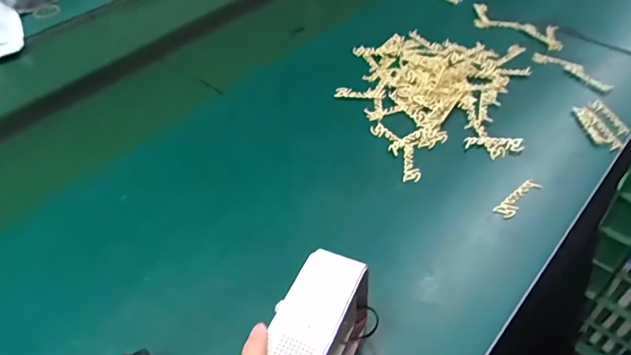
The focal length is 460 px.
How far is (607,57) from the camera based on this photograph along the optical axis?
65.7cm

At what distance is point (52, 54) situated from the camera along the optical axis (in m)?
0.820

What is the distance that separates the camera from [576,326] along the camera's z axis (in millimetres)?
688

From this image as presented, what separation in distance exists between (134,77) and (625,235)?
2.176 ft

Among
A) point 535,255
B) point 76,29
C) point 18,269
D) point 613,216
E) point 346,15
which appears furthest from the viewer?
point 346,15

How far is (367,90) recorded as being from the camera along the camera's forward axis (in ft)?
2.006

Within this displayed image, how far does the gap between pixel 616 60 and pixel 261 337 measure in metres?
0.649

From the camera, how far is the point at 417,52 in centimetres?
66.7

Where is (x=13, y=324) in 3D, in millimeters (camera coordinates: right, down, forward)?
(-382, 186, 587)

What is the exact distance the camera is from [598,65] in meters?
0.663

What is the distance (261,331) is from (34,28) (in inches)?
31.75

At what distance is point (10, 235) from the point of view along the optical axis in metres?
0.604

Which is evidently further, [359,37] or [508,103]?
[359,37]

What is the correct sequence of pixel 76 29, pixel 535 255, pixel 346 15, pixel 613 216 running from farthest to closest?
pixel 346 15 > pixel 76 29 > pixel 613 216 > pixel 535 255

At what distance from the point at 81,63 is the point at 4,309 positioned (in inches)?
18.67

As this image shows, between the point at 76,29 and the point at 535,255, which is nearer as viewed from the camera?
the point at 535,255

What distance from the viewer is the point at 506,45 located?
0.809m

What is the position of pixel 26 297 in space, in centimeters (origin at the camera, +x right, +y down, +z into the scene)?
(-37.3, 15.5, 59.9)

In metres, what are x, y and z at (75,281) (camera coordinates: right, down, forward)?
(-0.321, 0.139, 0.620)

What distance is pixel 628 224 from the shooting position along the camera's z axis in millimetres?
527

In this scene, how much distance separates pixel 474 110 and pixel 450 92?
0.040 m

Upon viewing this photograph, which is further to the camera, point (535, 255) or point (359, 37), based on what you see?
point (359, 37)

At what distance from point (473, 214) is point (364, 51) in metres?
0.316
